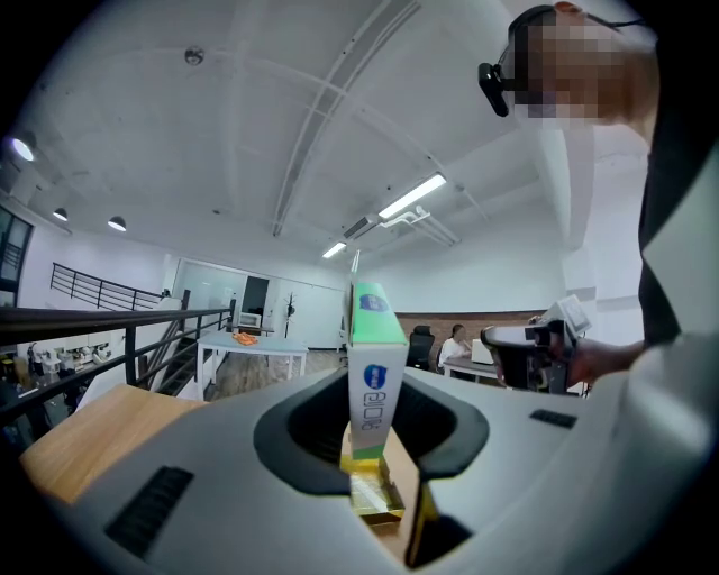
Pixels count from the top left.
What's the z-distance of pixel (248, 321) from the camera?
~3.0 meters
What's the z-distance of pixel (267, 280) from the camera?
~6.3 meters
What's the z-distance of pixel (256, 178) from the camera?
~2.6 meters
What's the z-distance of pixel (335, 199) from the camera?
~3.2 meters
What's the z-distance of pixel (272, 189) from the camera?
~3.0 meters
What's the z-distance of pixel (258, 188) from the camera?
~2.9 meters
How much distance separates the camera from pixel (296, 299)?
~5.1 meters
